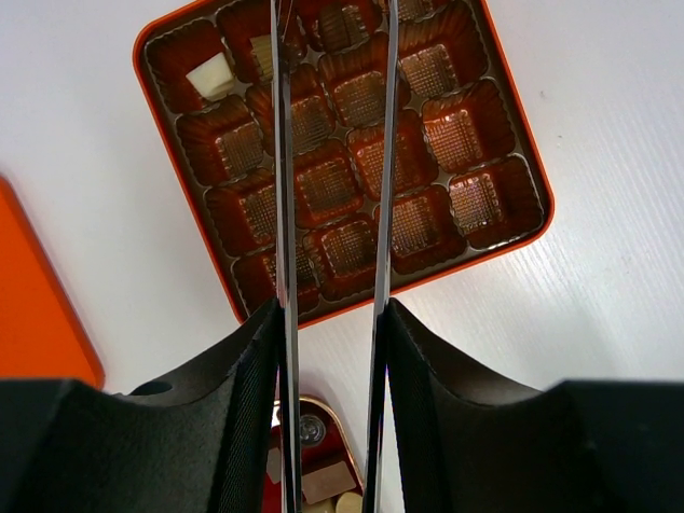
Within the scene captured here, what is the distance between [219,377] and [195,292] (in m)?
0.227

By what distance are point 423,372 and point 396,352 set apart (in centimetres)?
1.4

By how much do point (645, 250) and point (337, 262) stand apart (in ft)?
0.653

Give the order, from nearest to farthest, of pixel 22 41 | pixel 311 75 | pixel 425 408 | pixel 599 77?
pixel 425 408 → pixel 311 75 → pixel 599 77 → pixel 22 41

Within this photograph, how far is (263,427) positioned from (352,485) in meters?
0.226

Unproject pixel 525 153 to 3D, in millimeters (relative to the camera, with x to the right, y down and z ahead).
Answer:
(96, -54, 221)

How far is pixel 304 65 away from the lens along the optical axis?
23.0 cm

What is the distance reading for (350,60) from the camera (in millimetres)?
237

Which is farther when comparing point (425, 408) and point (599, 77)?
point (599, 77)

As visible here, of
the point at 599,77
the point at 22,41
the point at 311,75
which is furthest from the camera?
the point at 22,41

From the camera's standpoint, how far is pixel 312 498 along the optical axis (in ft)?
0.935

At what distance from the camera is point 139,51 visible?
224 millimetres

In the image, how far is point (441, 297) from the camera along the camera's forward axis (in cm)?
28.3

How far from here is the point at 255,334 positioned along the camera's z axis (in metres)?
0.109

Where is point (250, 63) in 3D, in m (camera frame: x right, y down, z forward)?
(-0.051, -0.109, 0.237)

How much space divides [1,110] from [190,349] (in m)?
0.211

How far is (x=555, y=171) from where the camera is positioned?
269mm

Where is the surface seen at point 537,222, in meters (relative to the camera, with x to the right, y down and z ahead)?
(0.104, -0.018, 0.224)

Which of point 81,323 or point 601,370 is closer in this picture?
point 601,370

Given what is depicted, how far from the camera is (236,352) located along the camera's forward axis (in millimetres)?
96

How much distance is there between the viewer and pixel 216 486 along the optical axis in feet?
0.212

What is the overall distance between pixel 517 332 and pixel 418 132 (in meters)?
0.149
